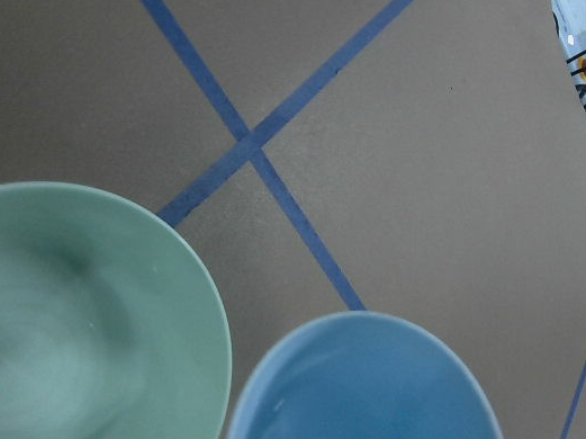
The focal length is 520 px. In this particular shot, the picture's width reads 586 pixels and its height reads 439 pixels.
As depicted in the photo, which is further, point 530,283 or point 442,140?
point 530,283

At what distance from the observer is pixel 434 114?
14.33 inches

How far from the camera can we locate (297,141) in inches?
10.96

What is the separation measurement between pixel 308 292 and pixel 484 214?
0.19 meters

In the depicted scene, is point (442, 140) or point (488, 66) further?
point (488, 66)

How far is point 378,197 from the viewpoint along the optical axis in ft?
1.04

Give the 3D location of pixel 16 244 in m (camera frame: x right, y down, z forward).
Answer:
(-0.096, 0.009, 0.183)

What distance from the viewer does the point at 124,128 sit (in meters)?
0.22

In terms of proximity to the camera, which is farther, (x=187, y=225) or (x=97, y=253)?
(x=187, y=225)

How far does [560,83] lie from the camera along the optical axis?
51.1cm

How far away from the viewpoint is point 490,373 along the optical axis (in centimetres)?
38.4

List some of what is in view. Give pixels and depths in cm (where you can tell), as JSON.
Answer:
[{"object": "cup", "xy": [368, 412]}, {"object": "bowl", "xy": [62, 333], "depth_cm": 19.2}, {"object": "water", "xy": [29, 373]}]

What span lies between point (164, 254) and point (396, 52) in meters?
0.23

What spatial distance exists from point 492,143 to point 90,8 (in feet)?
1.03

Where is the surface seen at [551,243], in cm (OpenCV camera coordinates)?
(23.7, 2.2, 46.8)

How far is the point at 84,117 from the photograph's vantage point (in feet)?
0.68

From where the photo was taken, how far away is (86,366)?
0.20 m

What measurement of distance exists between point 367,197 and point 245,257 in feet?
0.31
